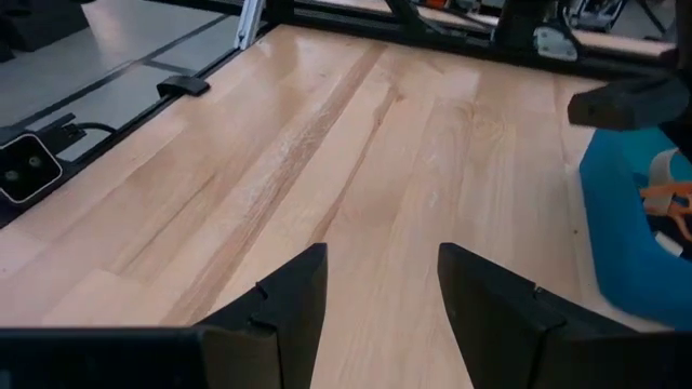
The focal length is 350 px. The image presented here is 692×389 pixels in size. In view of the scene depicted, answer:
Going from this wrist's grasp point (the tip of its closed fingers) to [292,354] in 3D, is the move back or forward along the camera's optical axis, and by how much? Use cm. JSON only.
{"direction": "back", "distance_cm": 4.2}

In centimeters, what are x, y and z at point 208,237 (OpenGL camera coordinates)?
(-10.7, -3.1, -26.8)

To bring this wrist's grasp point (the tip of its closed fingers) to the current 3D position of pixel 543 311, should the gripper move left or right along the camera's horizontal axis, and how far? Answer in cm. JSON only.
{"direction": "right", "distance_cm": 2.5}

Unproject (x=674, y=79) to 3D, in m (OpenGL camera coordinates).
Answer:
(0.179, 0.064, -0.190)

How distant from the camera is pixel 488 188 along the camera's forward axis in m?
0.317

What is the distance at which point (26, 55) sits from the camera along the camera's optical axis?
2236 millimetres

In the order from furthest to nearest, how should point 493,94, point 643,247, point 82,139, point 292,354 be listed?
point 493,94, point 82,139, point 643,247, point 292,354

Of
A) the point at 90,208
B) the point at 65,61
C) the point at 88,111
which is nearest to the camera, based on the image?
the point at 90,208

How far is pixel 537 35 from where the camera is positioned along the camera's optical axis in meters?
0.480

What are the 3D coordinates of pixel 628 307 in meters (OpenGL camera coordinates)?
(0.185, -0.073, -0.228)

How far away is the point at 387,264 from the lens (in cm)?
25.7

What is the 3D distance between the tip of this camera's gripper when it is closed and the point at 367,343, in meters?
0.129

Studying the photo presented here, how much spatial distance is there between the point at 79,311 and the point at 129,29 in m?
3.077

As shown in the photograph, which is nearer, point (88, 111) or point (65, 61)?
point (88, 111)

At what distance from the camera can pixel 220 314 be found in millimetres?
63

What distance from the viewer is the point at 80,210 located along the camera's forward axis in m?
0.282

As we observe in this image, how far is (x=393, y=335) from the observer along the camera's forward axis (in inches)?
8.67

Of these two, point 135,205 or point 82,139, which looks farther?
point 82,139

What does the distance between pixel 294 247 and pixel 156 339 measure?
231mm

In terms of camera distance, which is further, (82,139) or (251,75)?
(251,75)

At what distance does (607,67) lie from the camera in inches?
18.18

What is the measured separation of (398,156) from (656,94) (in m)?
0.196

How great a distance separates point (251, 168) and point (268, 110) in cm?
9.6

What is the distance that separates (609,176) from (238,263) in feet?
0.946

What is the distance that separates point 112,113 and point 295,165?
1944 mm

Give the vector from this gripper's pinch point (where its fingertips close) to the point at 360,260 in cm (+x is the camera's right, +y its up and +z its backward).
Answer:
(-0.1, -2.9, -14.9)

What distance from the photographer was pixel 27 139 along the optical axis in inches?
10.58
